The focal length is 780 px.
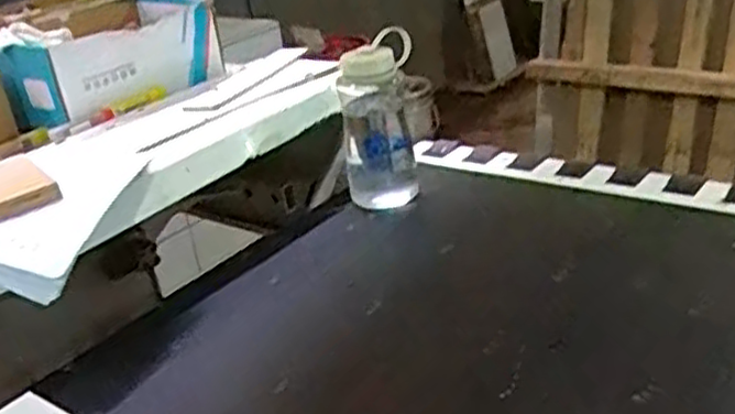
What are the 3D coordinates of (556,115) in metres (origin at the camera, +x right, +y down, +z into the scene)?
(0.678, -0.330, 2.805)

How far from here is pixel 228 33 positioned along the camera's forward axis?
2657 millimetres

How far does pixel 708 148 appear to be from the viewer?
2487 mm

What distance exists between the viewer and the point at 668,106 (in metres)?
2.636

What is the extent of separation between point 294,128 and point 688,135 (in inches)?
75.31

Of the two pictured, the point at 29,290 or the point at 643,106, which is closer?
the point at 29,290

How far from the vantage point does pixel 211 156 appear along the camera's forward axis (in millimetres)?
903

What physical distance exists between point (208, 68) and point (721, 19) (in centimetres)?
191.5

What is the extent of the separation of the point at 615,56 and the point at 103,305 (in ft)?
6.641

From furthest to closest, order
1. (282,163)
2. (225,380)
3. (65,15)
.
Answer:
(282,163), (65,15), (225,380)

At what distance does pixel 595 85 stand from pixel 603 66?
0.225 ft

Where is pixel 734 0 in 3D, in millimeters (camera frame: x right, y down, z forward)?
(1147, -645, 2441)

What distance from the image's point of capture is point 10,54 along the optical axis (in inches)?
40.41

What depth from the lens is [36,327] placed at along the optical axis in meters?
1.065

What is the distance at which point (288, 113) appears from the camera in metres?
1.000

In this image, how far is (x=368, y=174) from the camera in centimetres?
101.4

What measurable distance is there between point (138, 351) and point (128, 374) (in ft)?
0.099

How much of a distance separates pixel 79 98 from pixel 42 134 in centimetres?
6.9

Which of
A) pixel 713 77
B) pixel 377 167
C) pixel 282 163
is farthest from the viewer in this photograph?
pixel 713 77

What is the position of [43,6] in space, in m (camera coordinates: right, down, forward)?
(-0.485, -0.301, 1.170)

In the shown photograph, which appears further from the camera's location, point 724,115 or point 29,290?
point 724,115

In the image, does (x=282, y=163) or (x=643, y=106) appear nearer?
(x=282, y=163)

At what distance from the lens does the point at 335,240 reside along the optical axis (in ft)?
3.075
